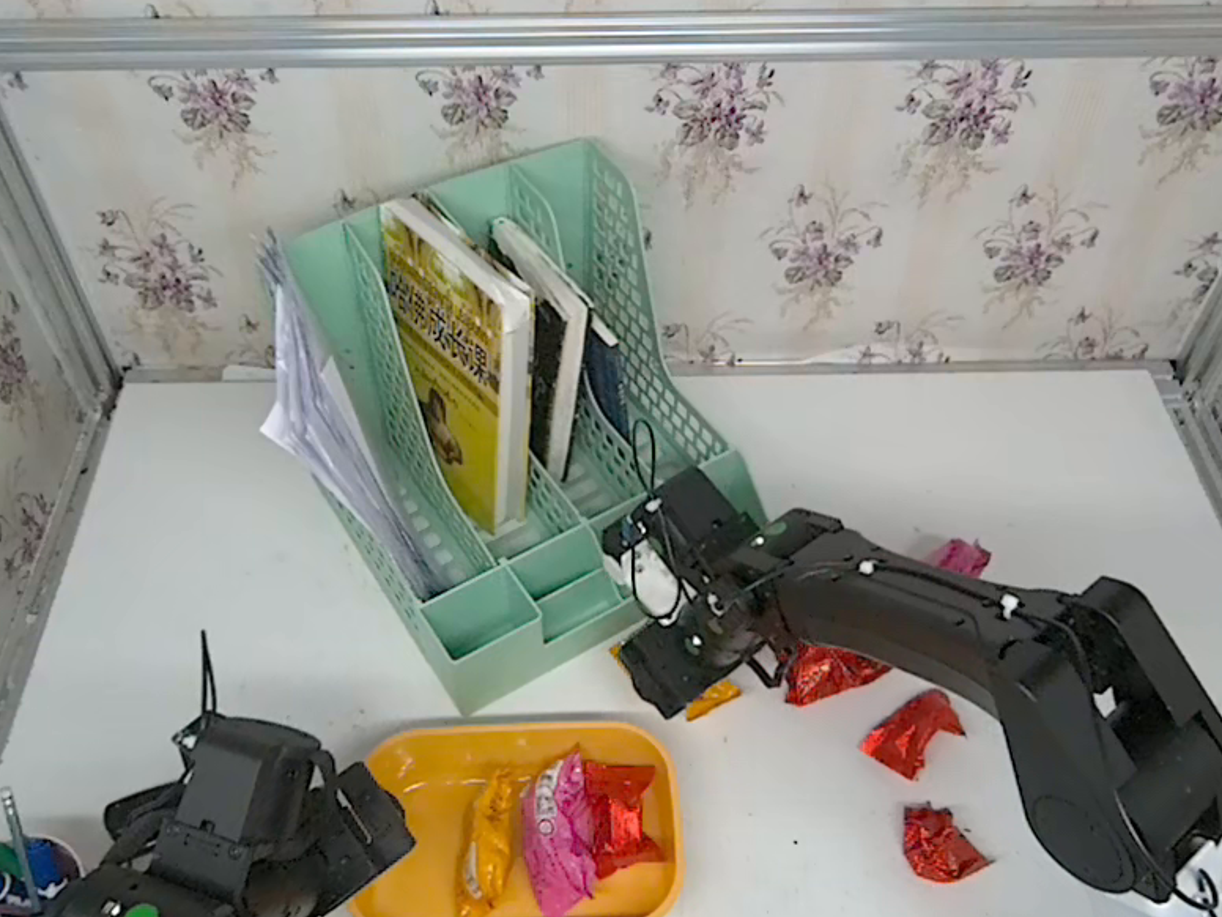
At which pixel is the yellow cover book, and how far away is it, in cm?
(468, 325), 94.6 cm
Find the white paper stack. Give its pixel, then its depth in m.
(306, 415), 0.796 m
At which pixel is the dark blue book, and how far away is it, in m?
(608, 386), 1.058 m
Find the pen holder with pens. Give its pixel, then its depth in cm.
(10, 875), 78.2 cm
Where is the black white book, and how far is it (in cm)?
(558, 311), 98.2 cm
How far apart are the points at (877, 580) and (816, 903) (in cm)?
34.1
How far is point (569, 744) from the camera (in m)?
0.907
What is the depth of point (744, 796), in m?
0.928
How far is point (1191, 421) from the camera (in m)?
1.247
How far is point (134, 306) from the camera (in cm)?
120.2
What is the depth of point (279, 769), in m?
0.613
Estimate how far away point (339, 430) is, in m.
0.828
